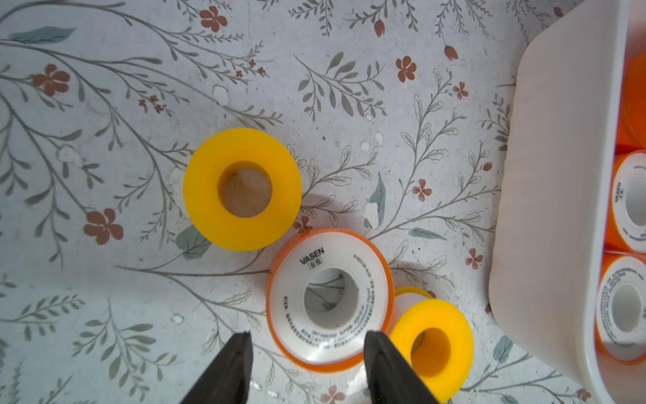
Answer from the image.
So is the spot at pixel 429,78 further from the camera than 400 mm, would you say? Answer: No
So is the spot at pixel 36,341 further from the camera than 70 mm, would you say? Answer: Yes
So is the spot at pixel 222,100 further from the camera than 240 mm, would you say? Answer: No
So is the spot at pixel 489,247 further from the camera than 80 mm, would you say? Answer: Yes
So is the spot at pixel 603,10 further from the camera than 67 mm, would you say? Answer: Yes
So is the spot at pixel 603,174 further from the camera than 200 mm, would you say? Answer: No
